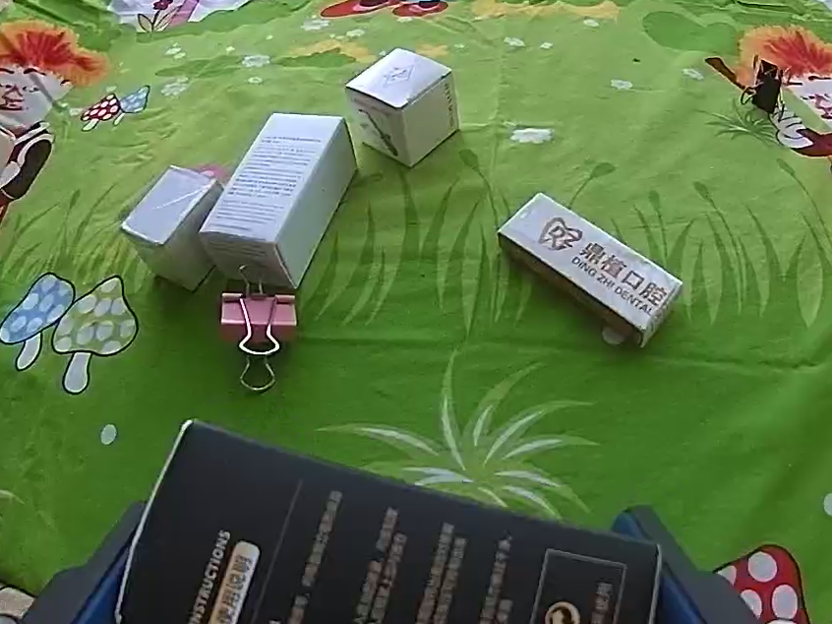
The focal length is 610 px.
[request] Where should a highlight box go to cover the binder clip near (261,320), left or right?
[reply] Left
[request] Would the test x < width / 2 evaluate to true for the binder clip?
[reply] Yes
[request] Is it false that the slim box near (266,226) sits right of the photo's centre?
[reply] Yes
